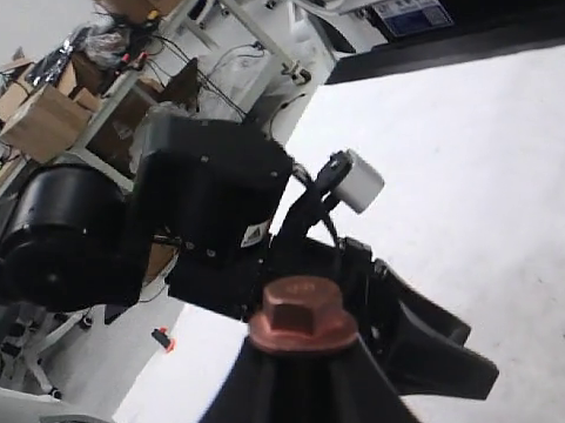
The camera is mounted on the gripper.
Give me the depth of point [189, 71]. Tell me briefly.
Depth: 125.5 in.
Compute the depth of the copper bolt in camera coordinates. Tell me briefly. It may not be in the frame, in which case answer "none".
The copper bolt sits about 3.9 in away.
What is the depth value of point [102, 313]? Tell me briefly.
Estimated at 117.7 in.
